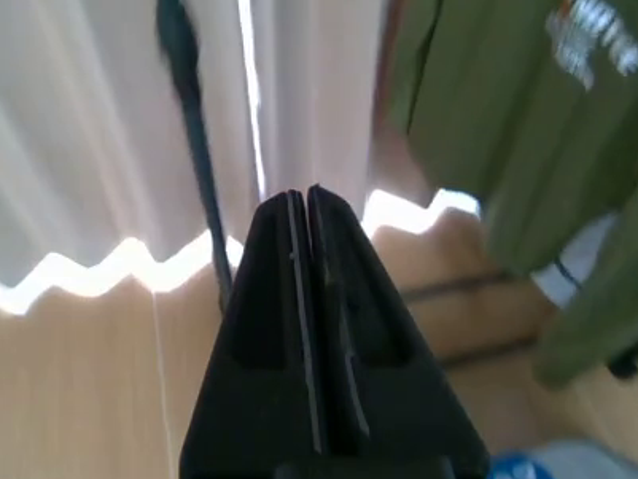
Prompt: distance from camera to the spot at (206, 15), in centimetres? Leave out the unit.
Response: 72.8

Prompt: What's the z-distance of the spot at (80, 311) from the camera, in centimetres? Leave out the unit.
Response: 113.1

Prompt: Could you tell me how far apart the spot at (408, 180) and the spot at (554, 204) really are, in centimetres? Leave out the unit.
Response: 51.1

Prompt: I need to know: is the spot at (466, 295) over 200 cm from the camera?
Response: No.

